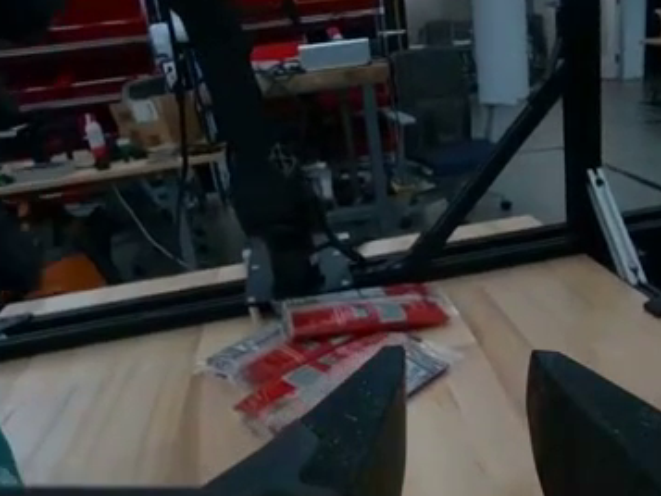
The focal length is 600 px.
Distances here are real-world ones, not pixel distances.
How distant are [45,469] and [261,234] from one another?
12.30 inches

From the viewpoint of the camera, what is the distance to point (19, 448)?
1.693ft

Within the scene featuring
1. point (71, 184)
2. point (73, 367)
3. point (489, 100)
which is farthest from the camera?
point (489, 100)

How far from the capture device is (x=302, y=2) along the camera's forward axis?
3.66 meters

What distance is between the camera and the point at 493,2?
4139 mm

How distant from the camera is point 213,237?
10.633ft

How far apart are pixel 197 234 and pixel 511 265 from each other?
2.74 metres

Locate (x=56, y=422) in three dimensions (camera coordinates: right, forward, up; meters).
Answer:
(-0.233, 0.547, -0.151)

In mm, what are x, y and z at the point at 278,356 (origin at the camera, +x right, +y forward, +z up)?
(-47, 578, -103)

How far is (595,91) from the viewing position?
0.64 metres

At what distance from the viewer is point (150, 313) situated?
27.61 inches

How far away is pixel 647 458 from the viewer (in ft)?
0.20

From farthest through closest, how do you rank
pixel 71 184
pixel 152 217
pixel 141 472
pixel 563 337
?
pixel 152 217 > pixel 71 184 > pixel 563 337 > pixel 141 472

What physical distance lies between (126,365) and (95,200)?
2628mm

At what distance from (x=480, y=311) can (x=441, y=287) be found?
79mm

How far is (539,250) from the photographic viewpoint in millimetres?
709

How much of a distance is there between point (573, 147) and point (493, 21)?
12.724 feet

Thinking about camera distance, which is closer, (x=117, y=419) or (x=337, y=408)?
(x=337, y=408)

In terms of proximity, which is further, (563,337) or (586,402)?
(563,337)

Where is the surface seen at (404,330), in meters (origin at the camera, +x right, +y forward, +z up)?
(0.074, 0.588, -0.082)

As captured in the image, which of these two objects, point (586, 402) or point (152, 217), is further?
point (152, 217)

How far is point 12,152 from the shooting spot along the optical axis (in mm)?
3187

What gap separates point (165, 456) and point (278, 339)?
17.2 cm
